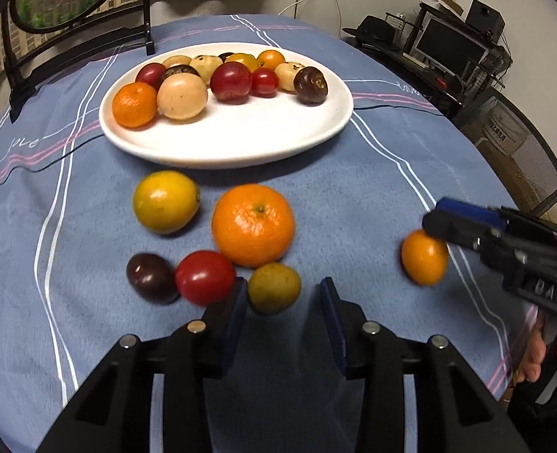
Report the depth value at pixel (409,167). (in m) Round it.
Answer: 0.20 metres.
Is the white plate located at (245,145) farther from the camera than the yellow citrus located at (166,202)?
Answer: Yes.
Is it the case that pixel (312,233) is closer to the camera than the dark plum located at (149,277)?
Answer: No.
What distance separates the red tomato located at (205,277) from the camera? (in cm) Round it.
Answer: 10 centimetres.
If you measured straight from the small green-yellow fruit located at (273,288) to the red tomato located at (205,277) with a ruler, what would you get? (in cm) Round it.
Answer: 3 centimetres.
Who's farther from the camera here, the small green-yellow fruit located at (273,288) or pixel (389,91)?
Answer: Pixel (389,91).
